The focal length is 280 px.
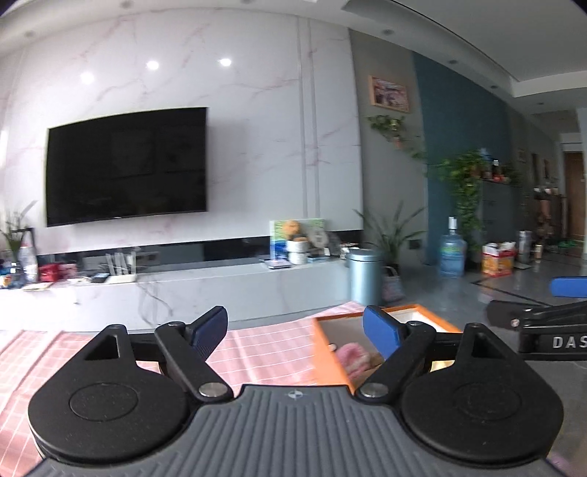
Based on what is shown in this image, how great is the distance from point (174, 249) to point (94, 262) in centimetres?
60.8

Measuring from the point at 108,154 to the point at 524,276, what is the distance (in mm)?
3681

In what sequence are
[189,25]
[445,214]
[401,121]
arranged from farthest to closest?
[445,214], [401,121], [189,25]

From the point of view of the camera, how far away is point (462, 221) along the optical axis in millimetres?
2392

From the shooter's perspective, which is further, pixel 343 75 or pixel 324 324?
pixel 343 75

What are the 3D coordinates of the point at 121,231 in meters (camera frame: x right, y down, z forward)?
(-1.167, -0.087, 1.567)

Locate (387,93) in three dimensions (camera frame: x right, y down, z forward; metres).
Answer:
(0.819, -1.352, 2.094)

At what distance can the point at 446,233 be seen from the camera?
247.0 centimetres

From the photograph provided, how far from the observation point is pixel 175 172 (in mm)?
1557

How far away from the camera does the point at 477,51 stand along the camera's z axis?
6.814ft

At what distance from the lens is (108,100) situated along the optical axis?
1.40 m

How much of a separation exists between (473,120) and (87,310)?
4.06m

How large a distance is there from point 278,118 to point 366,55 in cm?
111.3

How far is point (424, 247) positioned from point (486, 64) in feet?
8.27

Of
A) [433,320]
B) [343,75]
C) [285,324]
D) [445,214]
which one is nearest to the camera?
[433,320]

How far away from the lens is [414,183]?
7.486 feet

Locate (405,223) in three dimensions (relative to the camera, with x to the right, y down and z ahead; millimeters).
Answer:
(969, -189, 2279)

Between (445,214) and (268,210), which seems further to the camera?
(445,214)

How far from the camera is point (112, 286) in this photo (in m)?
1.35

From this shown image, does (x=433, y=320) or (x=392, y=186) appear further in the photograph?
(x=392, y=186)

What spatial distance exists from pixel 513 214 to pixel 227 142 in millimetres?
3066

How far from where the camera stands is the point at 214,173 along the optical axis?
5.688ft

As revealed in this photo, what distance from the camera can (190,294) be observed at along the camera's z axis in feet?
5.01
